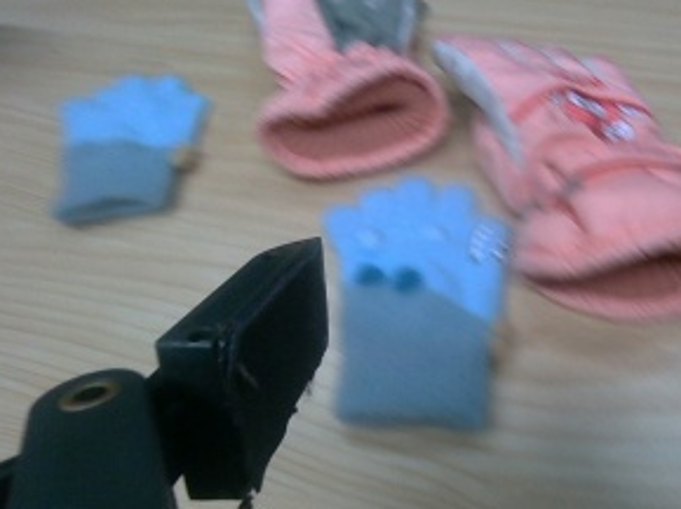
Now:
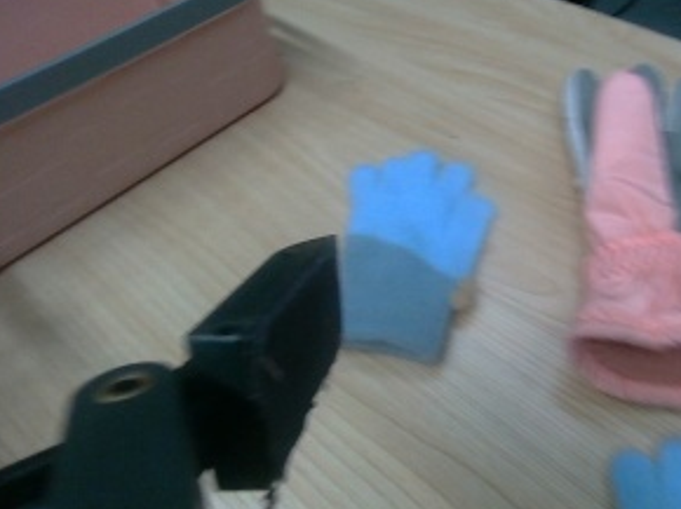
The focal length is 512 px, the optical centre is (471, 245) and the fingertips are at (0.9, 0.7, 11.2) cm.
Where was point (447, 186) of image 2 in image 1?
[157, 93]
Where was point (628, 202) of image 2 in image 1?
[293, 41]
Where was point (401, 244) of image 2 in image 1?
[119, 139]
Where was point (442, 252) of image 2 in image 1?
[159, 134]
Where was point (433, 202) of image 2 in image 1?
[145, 107]
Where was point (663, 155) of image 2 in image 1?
[319, 8]
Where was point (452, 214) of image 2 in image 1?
[164, 109]
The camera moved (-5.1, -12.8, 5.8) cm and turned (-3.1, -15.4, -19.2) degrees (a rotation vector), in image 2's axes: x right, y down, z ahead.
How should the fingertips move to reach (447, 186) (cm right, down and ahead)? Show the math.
Same point in image 1: (157, 93)
Lens distortion: small
With the camera's turn undone = (157, 93) rotated by (3.1, 15.4, 19.2) degrees = (380, 14)
Disparity in y = 14 - 186 = -172 px
Pixels from centre = 14 - 245 = -231 px
Depth = (focal length * move down - pixels from centre * move ahead) / disparity = (512 * (-12.8) - (-231) * 5.8) / (-172) = (-6553.6 - (-1339.8)) / (-172) = -5213.8 / (-172) = 30.3 cm
Right of the camera = (x - centre x) * depth / focal length = (447 - 471) * 30.3 / 512 = -1.4 cm
Down from the camera = (y - centre y) * depth / focal length = (186 - 245) * 30.3 / 512 = -3.5 cm
Offset = (right, down, depth) - fingertips = (-1.4, -3.5, 30.3) - (0.9, 0.7, 11.2) = (-2.3, -4.2, 19.1) cm
Is that point where the fingertips would close? no
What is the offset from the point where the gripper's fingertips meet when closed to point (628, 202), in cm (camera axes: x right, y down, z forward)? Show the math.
Same point in image 1: (293, 41)
Lens distortion: small
With the camera's turn undone = (293, 41) rotated by (3.1, 15.4, 19.2) degrees = (511, -8)
Disparity in y = -8 - 202 = -210 px
Pixels from centre = -8 - 245 = -253 px
Depth = (focal length * move down - pixels from centre * move ahead) / disparity = (512 * (-12.8) - (-253) * 5.8) / (-210) = (-6553.6 - (-1467.4)) / (-210) = -5086.2 / (-210) = 24.2 cm
Right of the camera = (x - centre x) * depth / focal length = (628 - 471) * 24.2 / 512 = 7.4 cm
Down from the camera = (y - centre y) * depth / focal length = (202 - 245) * 24.2 / 512 = -2.0 cm
Offset = (right, down, depth) - fingertips = (7.4, -2.0, 24.2) - (0.9, 0.7, 11.2) = (6.5, -2.7, 13.0) cm
Is that point where the fingertips would close? no
